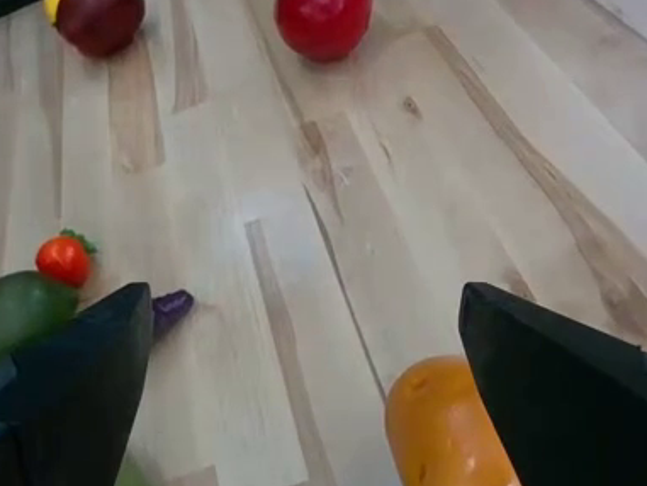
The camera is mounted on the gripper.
[request] Which is more close to camera, the spot at pixel (x=255, y=342) or the orange vegetable at (x=449, y=444)?
[reply] the orange vegetable at (x=449, y=444)
[request] What's the depth of the spot at pixel (x=528, y=413) in this frame, in centimetres?
[reply] 8.9 centimeters
[request] How distant is the spot at pixel (x=528, y=413) from the spot at pixel (x=67, y=228), in centimetres?
[reply] 36.2 centimeters
[request] How much is the distance from the orange vegetable at (x=449, y=444) to the spot at pixel (x=610, y=97), in centimetres?
[reply] 23.8 centimeters
